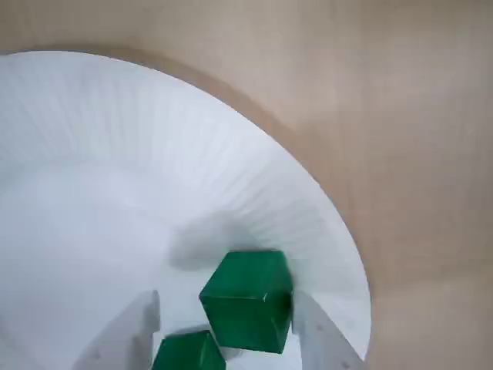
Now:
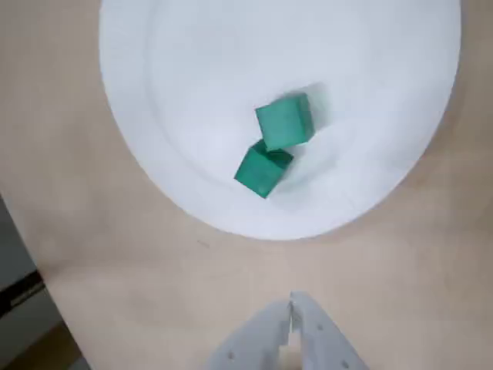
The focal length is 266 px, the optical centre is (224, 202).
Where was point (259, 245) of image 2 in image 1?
out of view
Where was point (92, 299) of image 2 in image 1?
out of view
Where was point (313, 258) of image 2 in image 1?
out of view
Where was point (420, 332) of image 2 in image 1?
out of view
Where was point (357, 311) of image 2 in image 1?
out of view
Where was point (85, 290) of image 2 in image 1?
out of view
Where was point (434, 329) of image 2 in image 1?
out of view
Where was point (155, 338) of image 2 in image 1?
out of view
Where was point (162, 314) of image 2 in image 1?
out of view
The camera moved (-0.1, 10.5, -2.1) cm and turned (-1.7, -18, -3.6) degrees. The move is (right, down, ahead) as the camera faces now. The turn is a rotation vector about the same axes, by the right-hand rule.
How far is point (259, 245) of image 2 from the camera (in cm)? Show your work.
Match in image 1: out of view, so can't triangulate
Estimated depth ≈ 20.3 cm
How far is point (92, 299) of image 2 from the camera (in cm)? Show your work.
Match in image 1: out of view, so can't triangulate
Estimated depth ≈ 32.9 cm
